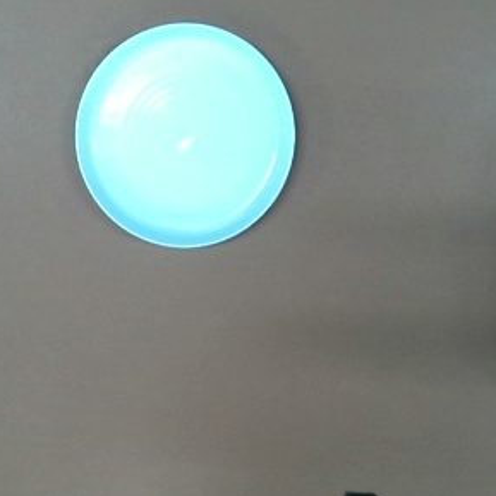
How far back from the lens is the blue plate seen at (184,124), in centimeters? Roughly 56.7 centimeters.
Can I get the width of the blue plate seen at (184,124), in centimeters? I'd estimate 18.4 centimeters.
